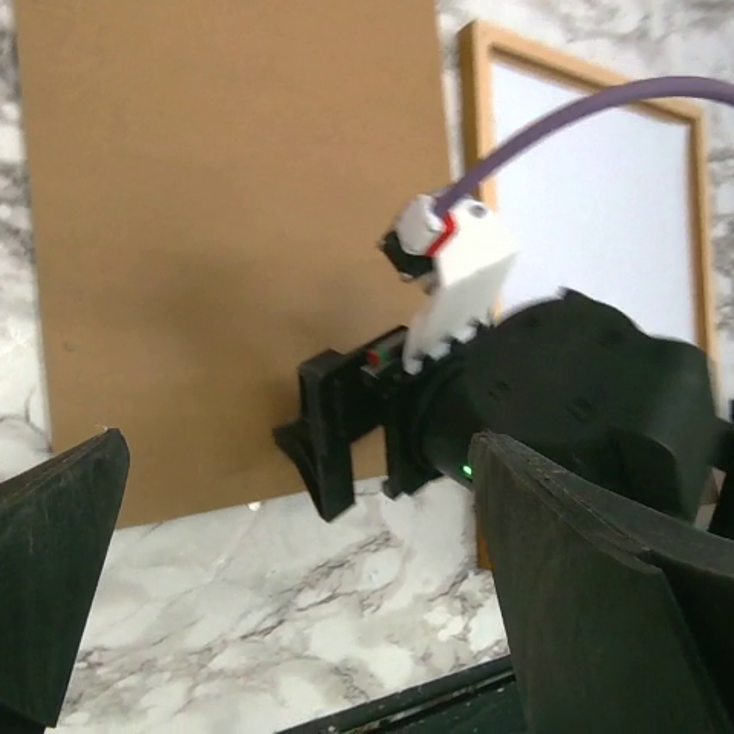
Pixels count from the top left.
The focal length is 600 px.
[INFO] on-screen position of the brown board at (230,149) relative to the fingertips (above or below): above
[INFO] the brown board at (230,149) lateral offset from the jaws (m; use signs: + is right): -0.06
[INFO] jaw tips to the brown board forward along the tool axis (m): 0.27
